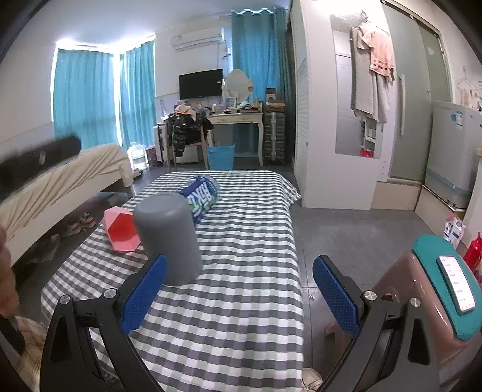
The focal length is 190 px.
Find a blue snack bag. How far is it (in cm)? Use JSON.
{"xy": [201, 189], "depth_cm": 32.8}
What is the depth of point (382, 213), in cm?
124.9
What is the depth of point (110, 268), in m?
0.224
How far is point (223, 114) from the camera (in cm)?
226.1
